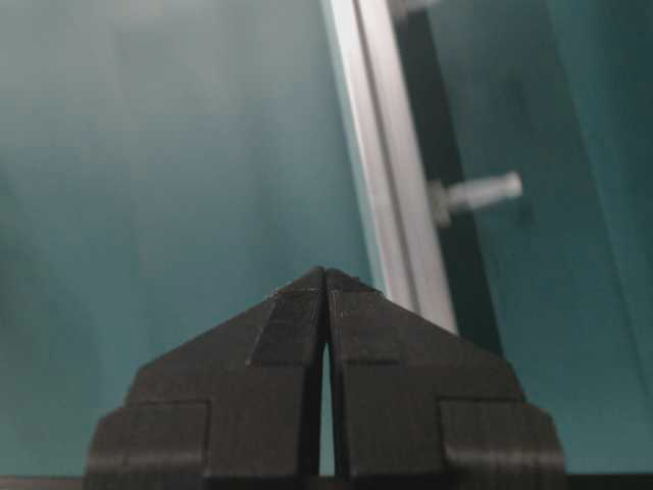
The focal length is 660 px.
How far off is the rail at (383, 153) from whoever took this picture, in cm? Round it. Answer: 34 cm
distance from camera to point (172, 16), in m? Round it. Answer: 0.43 m
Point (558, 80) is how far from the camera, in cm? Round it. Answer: 37 cm
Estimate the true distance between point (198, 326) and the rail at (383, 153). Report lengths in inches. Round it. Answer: 6 in
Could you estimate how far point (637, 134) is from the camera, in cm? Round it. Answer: 36 cm
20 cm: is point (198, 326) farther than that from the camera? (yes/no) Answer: yes
